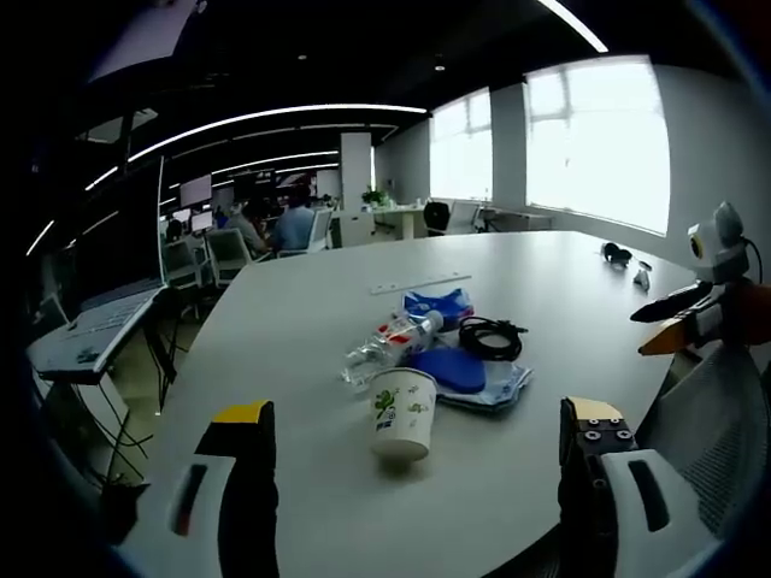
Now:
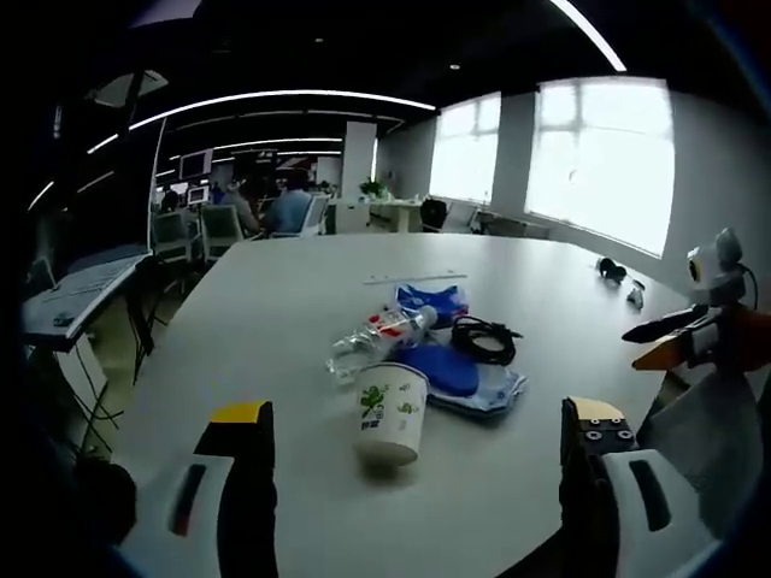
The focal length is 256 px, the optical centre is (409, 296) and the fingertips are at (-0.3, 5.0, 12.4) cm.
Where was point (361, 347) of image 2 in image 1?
[373, 356]
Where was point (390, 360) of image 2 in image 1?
[401, 365]
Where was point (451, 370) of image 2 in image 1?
[458, 369]
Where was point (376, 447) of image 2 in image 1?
[390, 445]
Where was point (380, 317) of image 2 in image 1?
[388, 326]
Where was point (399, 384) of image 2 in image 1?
[408, 387]
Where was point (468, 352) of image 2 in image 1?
[474, 351]
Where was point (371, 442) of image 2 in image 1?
[385, 441]
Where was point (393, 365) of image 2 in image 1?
[402, 370]
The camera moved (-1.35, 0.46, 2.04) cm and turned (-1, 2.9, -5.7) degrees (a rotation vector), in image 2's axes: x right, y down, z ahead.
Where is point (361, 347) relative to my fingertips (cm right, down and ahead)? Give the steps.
Same point in image 1: (373, 356)
Lens distortion: small
With the camera's turn undone = (373, 356) rotated by (1, -2.9, 5.7) degrees = (354, 347)
Disparity in x = 354 - 361 = -7 px, too small to triangulate
Depth: about 31.2 cm
Right of the camera: about -6.0 cm
Down from the camera: about 6.5 cm
From the fingertips = (right, down, depth) - fingertips = (-6.0, 6.5, 31.2) - (-0.3, 5.0, 12.4) = (-5.7, 1.5, 18.8) cm
Between the fingers? no
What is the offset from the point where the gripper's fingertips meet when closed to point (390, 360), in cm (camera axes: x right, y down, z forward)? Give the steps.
Same point in image 1: (401, 365)
Lens distortion: small
With the camera's turn undone = (401, 365) rotated by (1, -2.9, 5.7) degrees = (381, 359)
Disparity in x = 381 - 390 = -9 px, too small to triangulate
Depth: about 32.8 cm
Right of the camera: about -2.4 cm
Down from the camera: about 8.4 cm
From the fingertips = (right, down, depth) - fingertips = (-2.4, 8.4, 32.8) - (-0.3, 5.0, 12.4) = (-2.1, 3.4, 20.4) cm
Between the fingers? no
